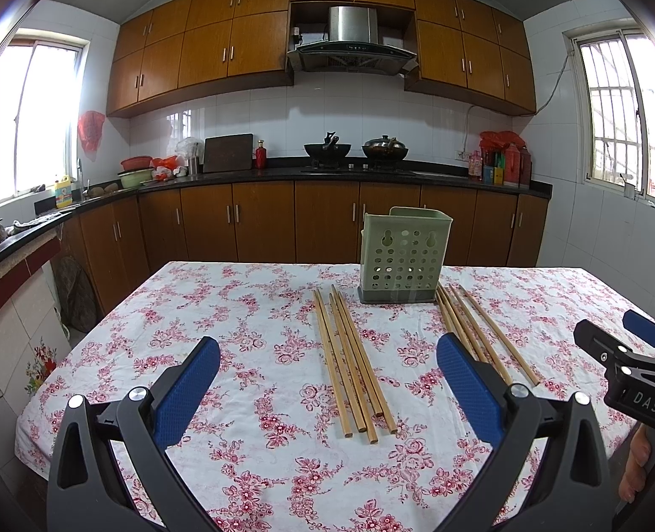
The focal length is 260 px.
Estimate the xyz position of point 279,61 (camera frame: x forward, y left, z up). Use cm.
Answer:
(129.7, 31.4, 133.6)

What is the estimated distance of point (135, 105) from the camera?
1.357m

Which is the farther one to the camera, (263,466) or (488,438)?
(263,466)

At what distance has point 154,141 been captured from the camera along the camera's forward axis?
179.2 cm

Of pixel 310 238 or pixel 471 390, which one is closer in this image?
pixel 471 390

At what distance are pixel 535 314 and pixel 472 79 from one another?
1.865 metres

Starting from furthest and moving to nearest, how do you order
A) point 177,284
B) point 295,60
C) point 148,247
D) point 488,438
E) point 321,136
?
point 321,136
point 148,247
point 295,60
point 177,284
point 488,438

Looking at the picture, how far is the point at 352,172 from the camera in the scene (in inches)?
58.27

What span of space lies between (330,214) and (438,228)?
119.6 centimetres

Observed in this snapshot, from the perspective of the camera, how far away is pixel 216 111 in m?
1.735

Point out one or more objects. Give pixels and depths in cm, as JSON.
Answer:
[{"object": "pale green utensil holder", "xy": [403, 253], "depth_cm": 37.3}, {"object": "dark kitchen counter", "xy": [372, 174], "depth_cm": 146.4}, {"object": "table", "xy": [117, 326], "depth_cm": 29.9}]

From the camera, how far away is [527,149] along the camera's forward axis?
1.605 meters

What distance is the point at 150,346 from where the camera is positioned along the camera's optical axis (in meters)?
0.276

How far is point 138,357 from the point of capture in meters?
0.254

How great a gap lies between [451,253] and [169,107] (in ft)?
8.531

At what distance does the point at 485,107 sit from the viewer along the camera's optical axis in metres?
1.681

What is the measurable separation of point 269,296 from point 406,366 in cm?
24.4

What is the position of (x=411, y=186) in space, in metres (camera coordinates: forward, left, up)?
(1.452, -0.501, 0.475)
